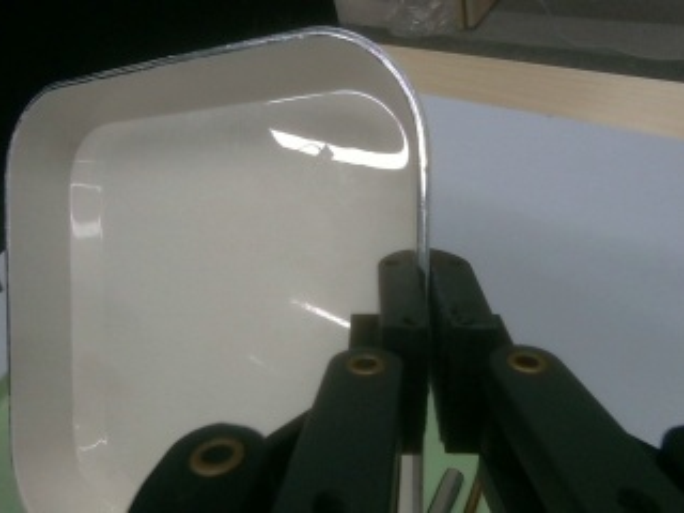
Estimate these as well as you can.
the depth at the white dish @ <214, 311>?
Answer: 16.3 cm
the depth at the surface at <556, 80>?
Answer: 42.9 cm
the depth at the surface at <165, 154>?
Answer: 17.2 cm
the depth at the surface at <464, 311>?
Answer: 7.7 cm
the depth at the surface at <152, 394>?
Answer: 17.3 cm
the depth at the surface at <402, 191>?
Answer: 12.1 cm
